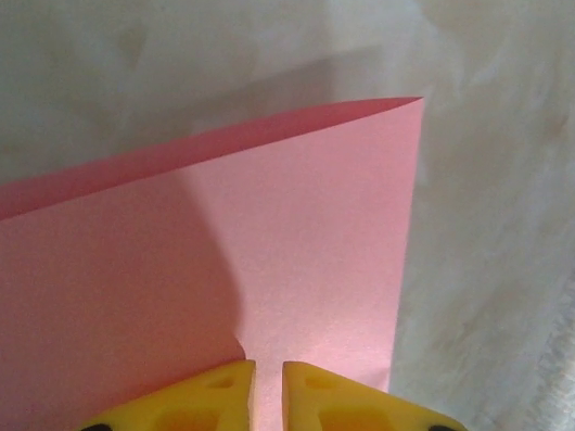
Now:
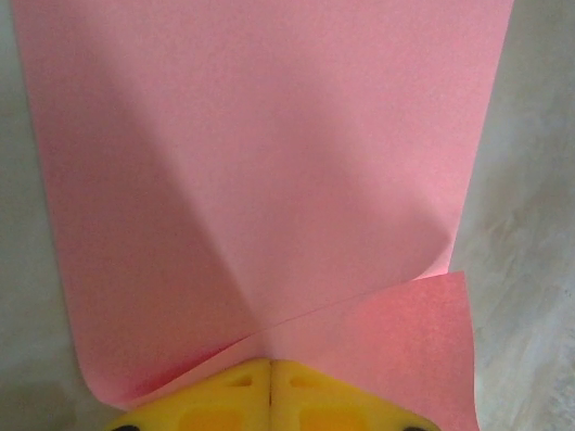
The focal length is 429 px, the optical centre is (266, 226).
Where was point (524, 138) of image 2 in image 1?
[473, 269]
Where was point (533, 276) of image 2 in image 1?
[487, 358]
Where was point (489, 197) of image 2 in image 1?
[438, 325]
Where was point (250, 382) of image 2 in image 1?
on the gripper
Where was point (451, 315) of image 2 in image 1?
hidden
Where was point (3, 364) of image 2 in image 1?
out of view
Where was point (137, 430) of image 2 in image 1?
on the gripper
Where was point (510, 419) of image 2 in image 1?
out of view
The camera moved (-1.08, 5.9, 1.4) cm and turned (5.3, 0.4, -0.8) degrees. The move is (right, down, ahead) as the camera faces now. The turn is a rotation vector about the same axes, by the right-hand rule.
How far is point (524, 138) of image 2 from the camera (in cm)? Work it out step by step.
Same point in image 1: (473, 269)
Lens distortion: small
Without the rotation = (473, 269) rotated by (-5.3, -0.4, 0.8) degrees = (471, 312)
Parallax in y = 312 - 138 = 174 px
Pixels from centre = 312 - 226 = 86 px
Depth = (focal length × move down - pixels from centre × move ahead) / parallax = (429 × 5.9 - 86 × 1.4) / 174 = (2531.1 - 120.4) / 174 = 2410.7 / 174 = 13.9 cm
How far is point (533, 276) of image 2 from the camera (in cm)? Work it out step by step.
Same point in image 1: (487, 358)
Lens distortion: small
Without the rotation = (487, 358) rotated by (-5.3, -0.4, 0.8) degrees = (488, 405)
Parallax in y = 405 - 276 = 129 px
Pixels from centre = 405 - 226 = 179 px
Depth = (focal length × move down - pixels from centre × move ahead) / parallax = (429 × 5.9 - 179 × 1.4) / 129 = (2531.1 - 250.6) / 129 = 2280.5 / 129 = 17.7 cm
